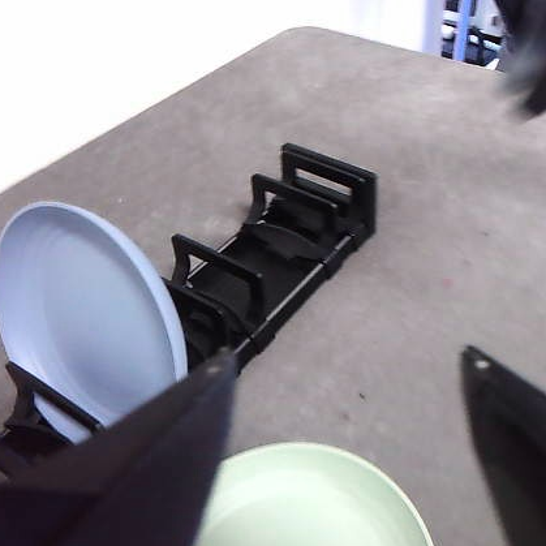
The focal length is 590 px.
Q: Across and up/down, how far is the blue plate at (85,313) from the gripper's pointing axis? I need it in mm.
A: left: 200 millimetres / down: 132 millimetres
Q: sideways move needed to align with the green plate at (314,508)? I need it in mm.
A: left: 26 millimetres
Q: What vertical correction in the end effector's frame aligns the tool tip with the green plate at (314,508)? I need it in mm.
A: down: 254 millimetres
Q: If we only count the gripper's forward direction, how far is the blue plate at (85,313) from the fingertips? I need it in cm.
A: approx. 29.9 centimetres
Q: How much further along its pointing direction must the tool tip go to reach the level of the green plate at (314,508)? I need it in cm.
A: approx. 23.0 centimetres
